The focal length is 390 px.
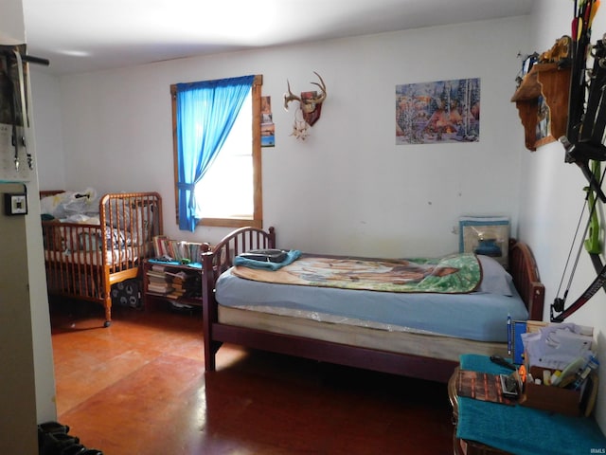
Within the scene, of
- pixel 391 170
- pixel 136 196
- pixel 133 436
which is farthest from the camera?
pixel 136 196

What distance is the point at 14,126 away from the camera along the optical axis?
64.3 inches

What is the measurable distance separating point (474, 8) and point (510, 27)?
0.36 m

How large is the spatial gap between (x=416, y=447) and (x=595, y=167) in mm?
1471

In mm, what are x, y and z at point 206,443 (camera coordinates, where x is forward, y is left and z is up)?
(1939, 473, -1061)

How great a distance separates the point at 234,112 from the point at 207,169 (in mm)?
606

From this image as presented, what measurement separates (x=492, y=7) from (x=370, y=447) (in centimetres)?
284

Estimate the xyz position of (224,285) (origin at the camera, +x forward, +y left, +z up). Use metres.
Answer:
(2.61, 0.52, -0.39)

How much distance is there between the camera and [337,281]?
254 centimetres

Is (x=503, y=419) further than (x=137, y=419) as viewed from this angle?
No

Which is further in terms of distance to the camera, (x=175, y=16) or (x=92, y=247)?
(x=92, y=247)

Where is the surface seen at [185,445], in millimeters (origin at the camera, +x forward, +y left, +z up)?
(1926, 577, -1063)

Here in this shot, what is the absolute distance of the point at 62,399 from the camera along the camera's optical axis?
7.68ft

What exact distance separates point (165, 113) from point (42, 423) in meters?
3.01

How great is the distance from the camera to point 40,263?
71.1 inches

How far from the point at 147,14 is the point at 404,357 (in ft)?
9.39

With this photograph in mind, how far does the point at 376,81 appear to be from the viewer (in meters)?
3.21

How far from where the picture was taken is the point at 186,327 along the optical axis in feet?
11.6

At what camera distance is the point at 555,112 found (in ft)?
4.49

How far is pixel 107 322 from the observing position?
3.54m

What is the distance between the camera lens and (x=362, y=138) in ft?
10.8

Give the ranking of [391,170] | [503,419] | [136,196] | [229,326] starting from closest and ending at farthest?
1. [503,419]
2. [229,326]
3. [391,170]
4. [136,196]

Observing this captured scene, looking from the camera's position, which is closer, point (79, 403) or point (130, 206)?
point (79, 403)
